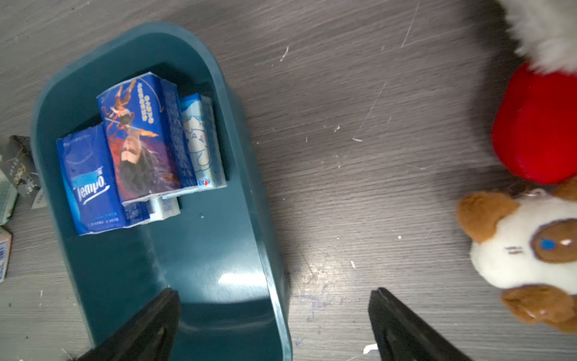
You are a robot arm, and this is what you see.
**Question:** Are both of these false from the camera's view: 'the brown-white cat plush is right of the gripper' and 'the gripper is left of the brown-white cat plush'?
**Answer:** no

**Question:** Starting at the brown-white cat plush in the picture, which horizontal direction leads toward the blue packet at 99,212, left or right?
**Answer:** left

